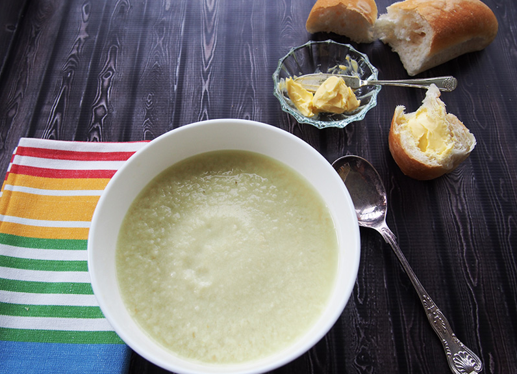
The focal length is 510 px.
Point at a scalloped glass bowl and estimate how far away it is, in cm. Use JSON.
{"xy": [326, 64], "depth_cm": 49.4}
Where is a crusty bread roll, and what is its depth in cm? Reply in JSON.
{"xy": [428, 139], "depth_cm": 43.3}
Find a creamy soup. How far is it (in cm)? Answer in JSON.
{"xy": [227, 257], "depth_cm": 36.0}
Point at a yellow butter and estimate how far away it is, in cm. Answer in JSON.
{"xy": [430, 131], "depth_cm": 43.2}
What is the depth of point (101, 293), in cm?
33.7
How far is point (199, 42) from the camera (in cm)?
51.2
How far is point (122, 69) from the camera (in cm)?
49.8
